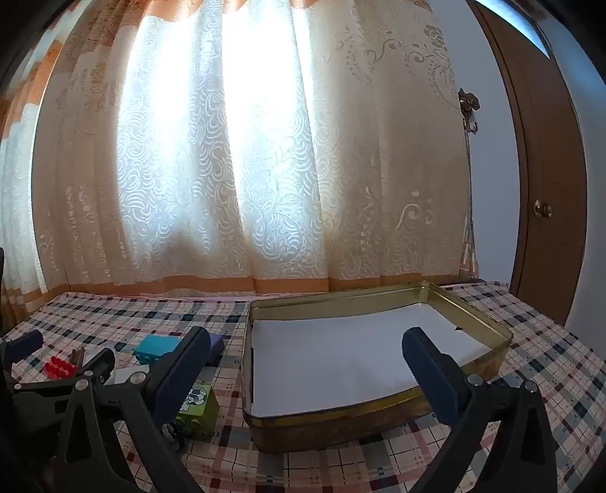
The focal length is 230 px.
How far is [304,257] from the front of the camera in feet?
1.385

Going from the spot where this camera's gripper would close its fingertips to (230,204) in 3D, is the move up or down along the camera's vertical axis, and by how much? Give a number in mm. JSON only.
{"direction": "up", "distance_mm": 135}

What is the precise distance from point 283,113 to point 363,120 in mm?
139

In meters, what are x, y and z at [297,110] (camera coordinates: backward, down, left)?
(-0.332, -0.252, 0.013)

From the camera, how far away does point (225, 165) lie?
0.356m

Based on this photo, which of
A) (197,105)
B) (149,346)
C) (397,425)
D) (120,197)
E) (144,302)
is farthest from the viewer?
(144,302)

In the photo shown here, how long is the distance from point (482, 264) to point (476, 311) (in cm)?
38.4

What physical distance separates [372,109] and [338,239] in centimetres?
25.1

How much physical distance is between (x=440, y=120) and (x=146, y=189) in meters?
0.598

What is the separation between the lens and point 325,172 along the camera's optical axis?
0.390 meters

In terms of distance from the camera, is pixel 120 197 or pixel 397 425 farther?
pixel 120 197

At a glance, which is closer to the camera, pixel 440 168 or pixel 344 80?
pixel 344 80

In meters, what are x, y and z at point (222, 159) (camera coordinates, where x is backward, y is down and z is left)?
(-0.352, -0.172, 0.141)

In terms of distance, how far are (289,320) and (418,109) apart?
437 millimetres

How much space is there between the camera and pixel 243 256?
1.384ft

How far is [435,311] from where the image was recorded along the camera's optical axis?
0.326 meters

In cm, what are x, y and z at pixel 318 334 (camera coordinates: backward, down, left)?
(-29.9, 9.7, -1.7)

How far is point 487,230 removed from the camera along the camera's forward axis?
0.489 metres

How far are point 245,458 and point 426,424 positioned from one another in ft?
0.519

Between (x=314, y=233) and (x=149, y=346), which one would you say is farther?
(x=314, y=233)

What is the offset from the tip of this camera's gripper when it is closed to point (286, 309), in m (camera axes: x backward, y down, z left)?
(-0.194, 0.032, 0.028)

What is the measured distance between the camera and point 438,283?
46.0cm

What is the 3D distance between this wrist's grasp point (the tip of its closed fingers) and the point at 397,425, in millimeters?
133

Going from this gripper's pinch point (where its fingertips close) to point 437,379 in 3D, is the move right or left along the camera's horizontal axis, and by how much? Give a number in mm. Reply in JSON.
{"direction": "right", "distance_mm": 47}

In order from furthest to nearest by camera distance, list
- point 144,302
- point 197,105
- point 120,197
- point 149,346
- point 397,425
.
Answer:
point 144,302 > point 120,197 > point 197,105 > point 149,346 > point 397,425

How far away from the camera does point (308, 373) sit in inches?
9.01

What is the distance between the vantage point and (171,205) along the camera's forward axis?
1.361 ft
